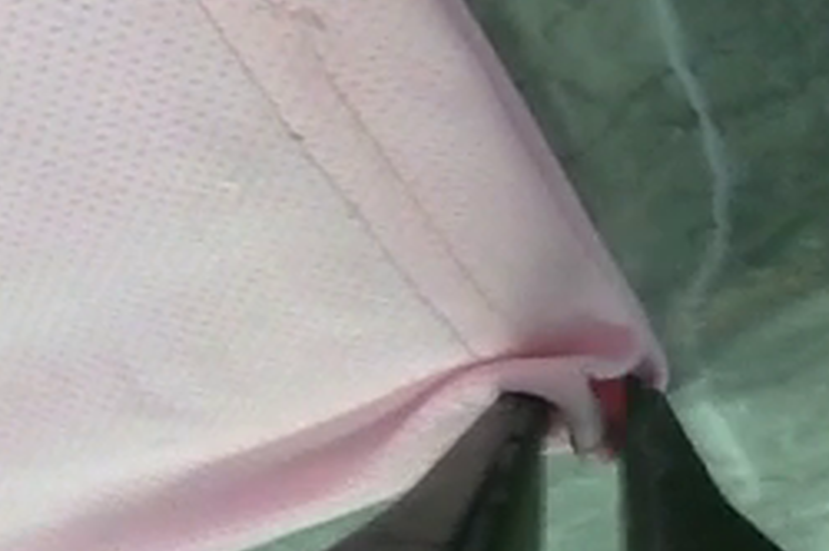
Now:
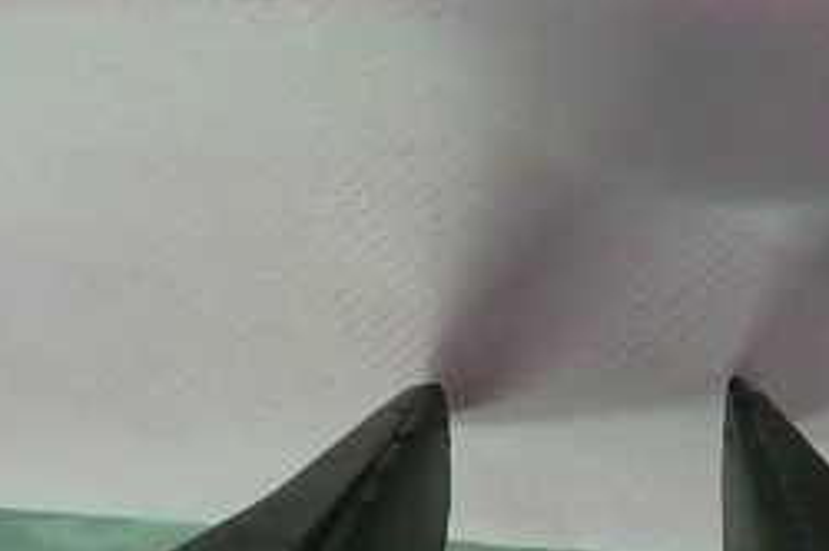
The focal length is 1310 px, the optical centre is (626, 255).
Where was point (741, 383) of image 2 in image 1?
moved
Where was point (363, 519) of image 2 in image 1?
on the gripper
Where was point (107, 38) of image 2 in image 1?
out of view
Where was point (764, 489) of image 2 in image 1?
on the gripper
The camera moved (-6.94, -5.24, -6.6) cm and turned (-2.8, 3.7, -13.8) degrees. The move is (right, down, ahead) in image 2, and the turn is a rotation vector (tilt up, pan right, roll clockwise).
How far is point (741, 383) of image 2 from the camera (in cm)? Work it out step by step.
In image 1: it moved, so can't triangulate
Depth ≈ 14.9 cm
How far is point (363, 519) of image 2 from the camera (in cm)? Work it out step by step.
In image 1: it moves with the camera, so can't triangulate
Depth ≈ 10.4 cm
